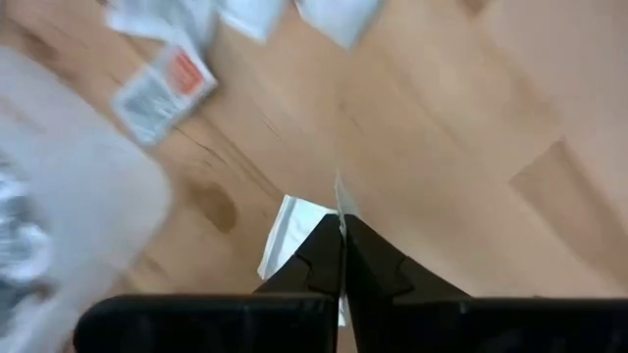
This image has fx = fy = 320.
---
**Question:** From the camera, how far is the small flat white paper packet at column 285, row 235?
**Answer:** Its depth is about 163 mm.

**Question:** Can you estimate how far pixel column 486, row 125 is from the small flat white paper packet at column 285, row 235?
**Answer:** Approximately 112 mm.

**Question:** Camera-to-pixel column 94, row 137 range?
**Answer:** Looks like 169 mm.

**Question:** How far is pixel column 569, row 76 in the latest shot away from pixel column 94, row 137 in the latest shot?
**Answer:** My estimate is 240 mm.

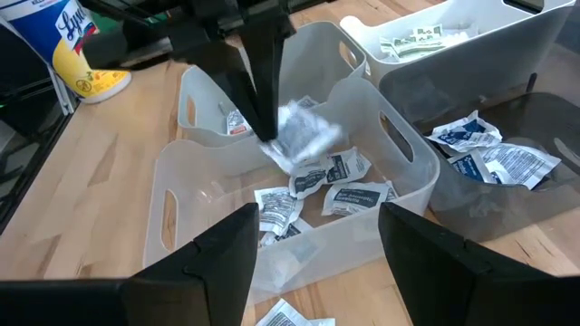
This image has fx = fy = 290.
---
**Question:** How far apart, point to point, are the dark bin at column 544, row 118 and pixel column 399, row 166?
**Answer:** approx 161 mm

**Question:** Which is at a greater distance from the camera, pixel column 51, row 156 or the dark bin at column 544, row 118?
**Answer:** Pixel column 51, row 156 is more distant.

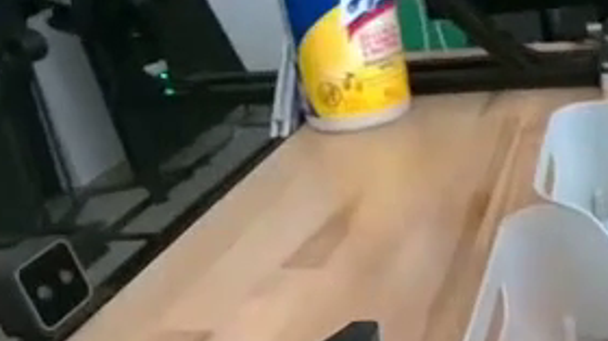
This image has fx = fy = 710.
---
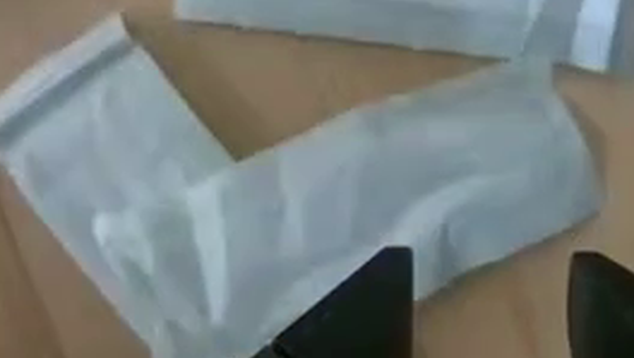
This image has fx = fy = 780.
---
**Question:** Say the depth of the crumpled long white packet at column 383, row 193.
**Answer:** 130 mm.

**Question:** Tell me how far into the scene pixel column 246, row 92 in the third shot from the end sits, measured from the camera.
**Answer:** Roughly 182 mm.

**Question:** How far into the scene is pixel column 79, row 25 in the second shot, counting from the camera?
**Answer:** 482 mm, roughly.

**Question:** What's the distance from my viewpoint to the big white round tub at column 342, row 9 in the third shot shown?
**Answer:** That's 641 mm.

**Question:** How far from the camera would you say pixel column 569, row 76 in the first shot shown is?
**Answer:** 147 mm from the camera.

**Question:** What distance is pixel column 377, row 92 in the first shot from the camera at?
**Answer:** The depth is 154 mm.

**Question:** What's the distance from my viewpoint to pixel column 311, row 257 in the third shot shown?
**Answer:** Close to 472 mm.

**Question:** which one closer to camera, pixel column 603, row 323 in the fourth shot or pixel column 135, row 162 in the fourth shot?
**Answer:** Going with pixel column 603, row 323 in the fourth shot.

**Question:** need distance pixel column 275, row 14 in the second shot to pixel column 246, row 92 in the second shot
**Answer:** Estimated: 49 mm.

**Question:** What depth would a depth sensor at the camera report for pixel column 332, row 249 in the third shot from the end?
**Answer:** That's 182 mm.

